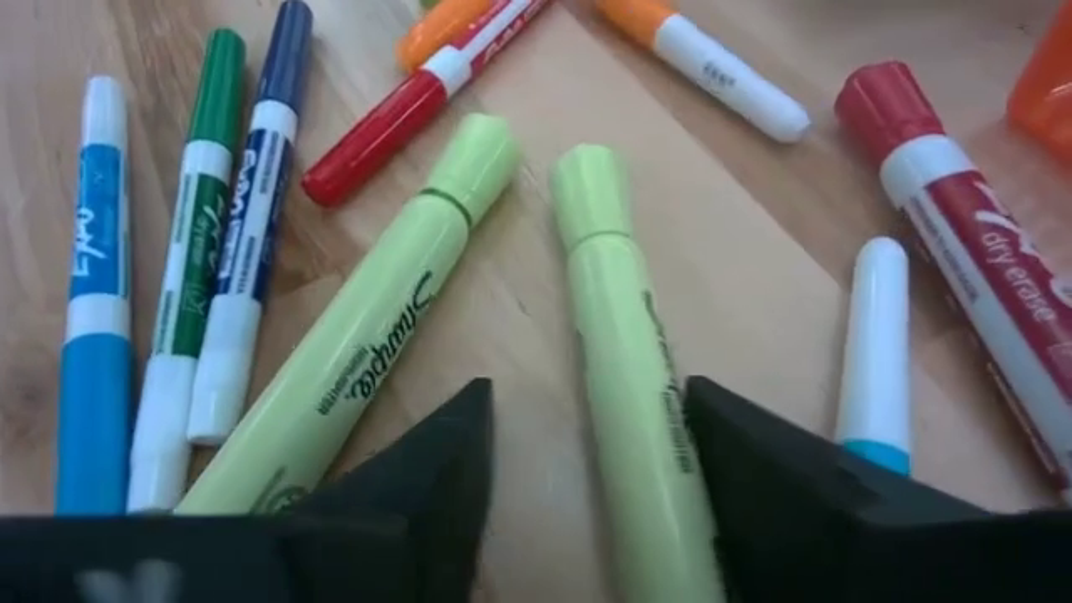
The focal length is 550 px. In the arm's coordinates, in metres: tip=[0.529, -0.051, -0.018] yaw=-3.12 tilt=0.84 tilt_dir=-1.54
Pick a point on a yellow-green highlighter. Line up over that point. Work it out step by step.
Yellow-green highlighter: pixel (628, 386)
Where the gripper would land: (590, 395)
Offset right in the picture ≈ 0.004 m
Offset up in the picture ≈ -0.006 m
Picture right, in the arm's axes = (cos(yaw), sin(yaw)) = (cos(-3.12), sin(-3.12)) = (-1.000, -0.022)
Picture up, in the arm's axes = (-sin(yaw), cos(yaw)) = (0.022, -1.000)
Move = offset right × picture right + offset up × picture up = 0.004 × (-1.000, -0.022) + (-0.006) × (0.022, -1.000) = (-0.004, 0.006) m
Goal = tip + move = (0.529, -0.051) + (-0.004, 0.006) = (0.525, -0.045) m
Distance to move = √((-0.004)² + 0.006²) = 0.007 m
Lined up before the move (within 0.02 m)? 0.007 < 0.02, so yes
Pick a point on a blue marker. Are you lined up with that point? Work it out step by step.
Blue marker: pixel (92, 319)
Where the gripper would land: (590, 395)
Offset right in the picture ≈ -0.097 m
Offset up in the picture ≈ 0.010 m
Picture right, in the arm's axes = (cos(yaw), sin(yaw)) = (cos(-3.12), sin(-3.12)) = (-1.000, -0.022)
Picture up, in the arm's axes = (-sin(yaw), cos(yaw)) = (0.022, -1.000)
Move = offset right × picture right + offset up × picture up = -0.097 × (-1.000, -0.022) + 0.010 × (0.022, -1.000) = (0.097, -0.008) m
Goal = tip + move = (0.529, -0.051) + (0.097, -0.008) = (0.626, -0.059) m
Distance to move = √(0.097² + (-0.008)²) = 0.097 m
Lined up (within 0.02 m)? 0.097 ≥ 0.02, so no
